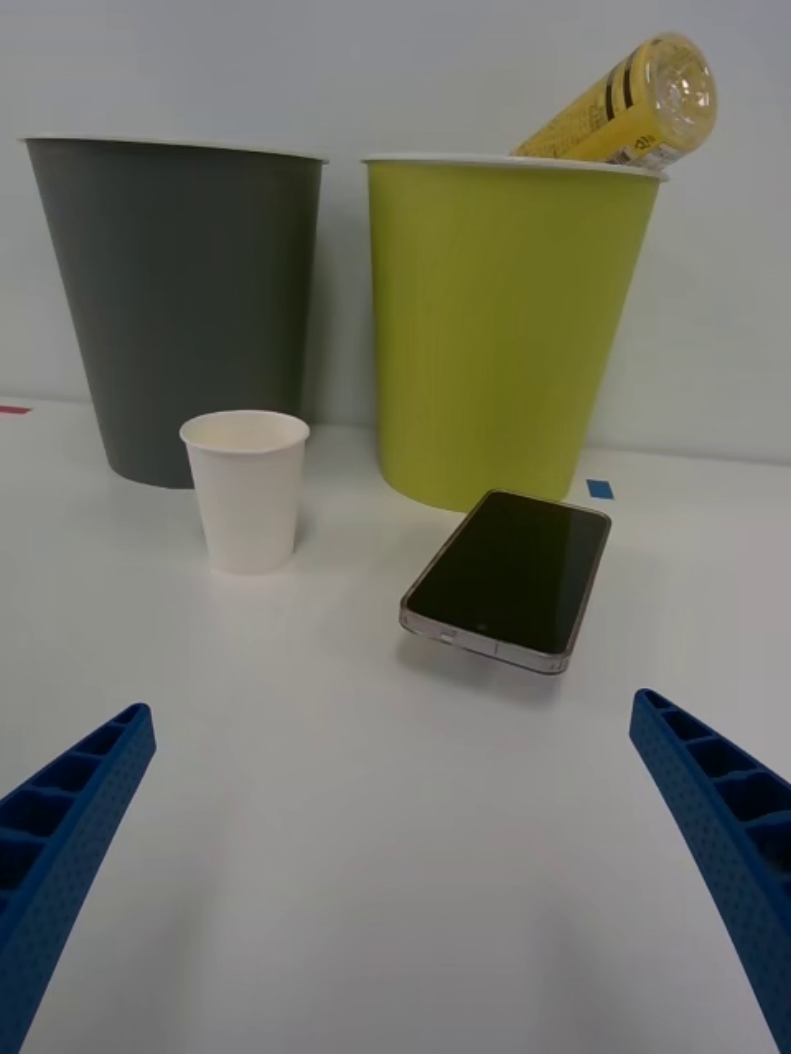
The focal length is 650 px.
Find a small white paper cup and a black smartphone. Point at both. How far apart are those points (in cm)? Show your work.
Small white paper cup: at (249, 488), depth ≈ 35.3 cm
Black smartphone: at (510, 575), depth ≈ 33.0 cm
Gap in the image plane ≈ 14.5 cm
Depth gap = 35.3 - 33.0 = 2.3 cm
Straight-line distance = √(gap in the image plane² + depth gap²) = √(14.5² + 2.3²) = 14.7 cm
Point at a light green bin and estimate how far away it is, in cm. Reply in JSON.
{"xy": [500, 321], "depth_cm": 40.7}
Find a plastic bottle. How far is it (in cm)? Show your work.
Position in the image: (633, 104)
Opposite edges: (593, 85), (664, 171)
Apparent size = √((664 - 593)² + (171 - 85)²) = 112 px
Real size ≈ 6.4 cm
Distance = focal length × real size / apparent size = 650 × 6.4 / 112 = 37.1 cm
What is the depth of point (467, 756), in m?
0.271
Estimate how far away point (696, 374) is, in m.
0.581
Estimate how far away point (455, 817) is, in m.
0.244
